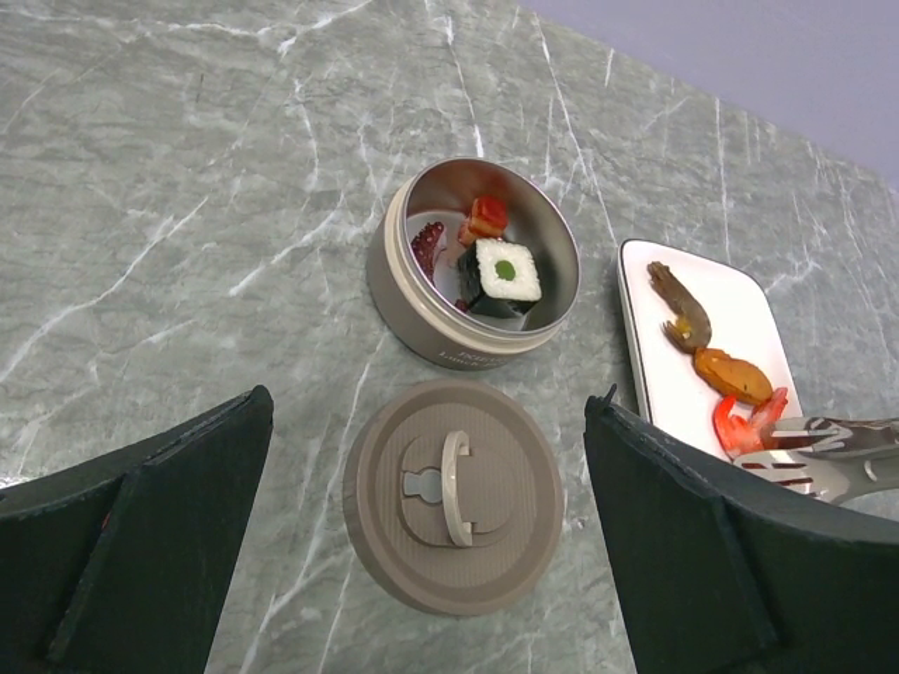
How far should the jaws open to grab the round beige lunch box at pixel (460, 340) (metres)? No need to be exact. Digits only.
0.11
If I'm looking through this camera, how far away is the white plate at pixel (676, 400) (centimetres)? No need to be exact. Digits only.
38
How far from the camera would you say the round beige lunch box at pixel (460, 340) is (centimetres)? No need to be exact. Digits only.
28
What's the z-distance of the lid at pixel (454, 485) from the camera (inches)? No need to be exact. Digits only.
10
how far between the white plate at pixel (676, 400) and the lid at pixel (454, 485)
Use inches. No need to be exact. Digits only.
8
